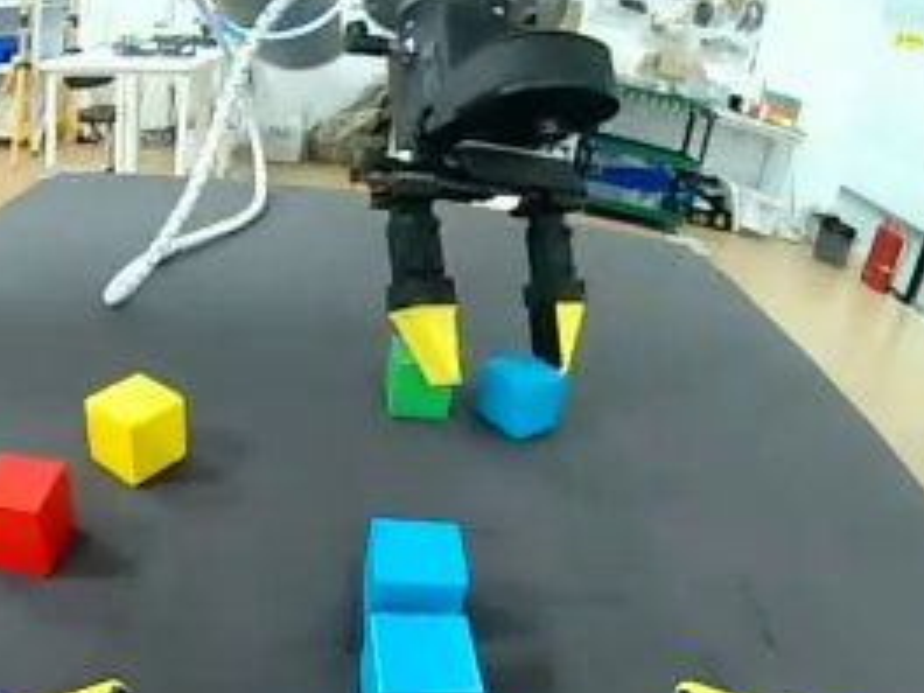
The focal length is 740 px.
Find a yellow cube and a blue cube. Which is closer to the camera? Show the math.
Yellow cube: at (138, 418), depth ≈ 27.4 cm
Blue cube: at (418, 656), depth ≈ 20.0 cm
Depths: 20.0 < 27.4
Closer: blue cube
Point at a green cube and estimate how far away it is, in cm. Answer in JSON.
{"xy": [411, 393], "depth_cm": 35.3}
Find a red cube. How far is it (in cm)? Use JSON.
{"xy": [22, 498], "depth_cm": 22.3}
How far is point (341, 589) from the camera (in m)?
0.258
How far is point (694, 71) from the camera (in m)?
3.985
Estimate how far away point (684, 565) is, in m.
0.298
